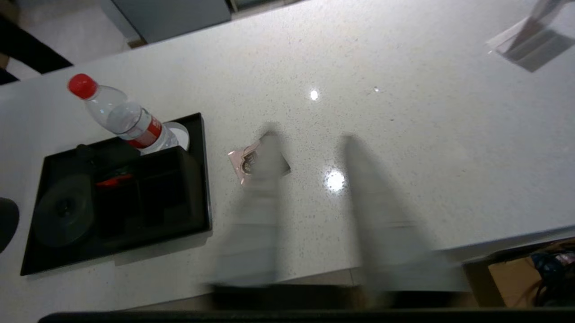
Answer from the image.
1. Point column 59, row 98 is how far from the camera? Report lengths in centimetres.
67.0
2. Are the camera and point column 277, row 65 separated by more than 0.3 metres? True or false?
true
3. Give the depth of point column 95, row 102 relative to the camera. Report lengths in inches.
16.1
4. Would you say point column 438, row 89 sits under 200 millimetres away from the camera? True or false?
false
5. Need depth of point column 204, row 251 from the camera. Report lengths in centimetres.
47.4
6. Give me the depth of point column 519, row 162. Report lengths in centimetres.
41.5
